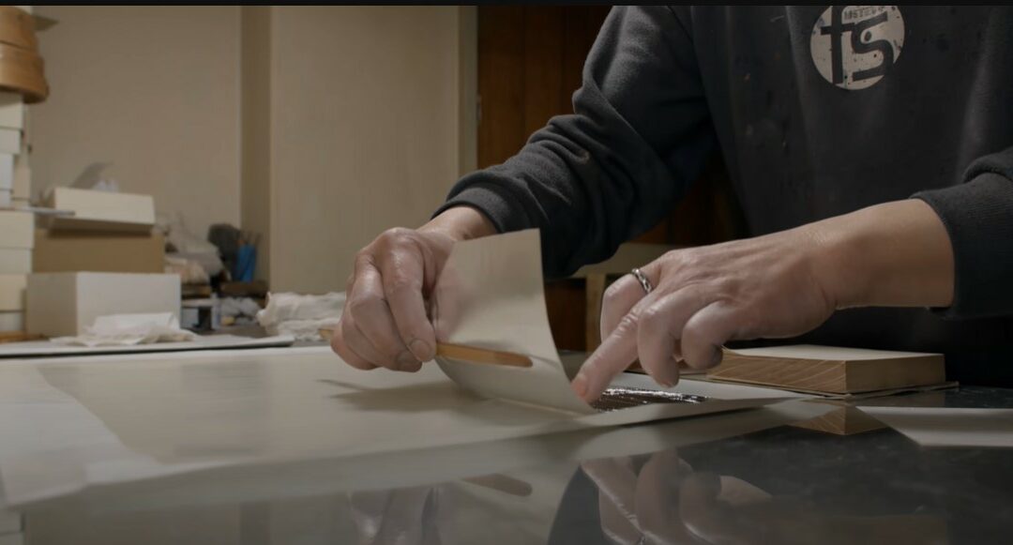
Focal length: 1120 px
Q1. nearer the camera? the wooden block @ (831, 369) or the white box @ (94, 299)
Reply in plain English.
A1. The nearer one is the wooden block.

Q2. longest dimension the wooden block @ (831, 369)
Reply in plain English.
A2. Approximately 0.177 m.

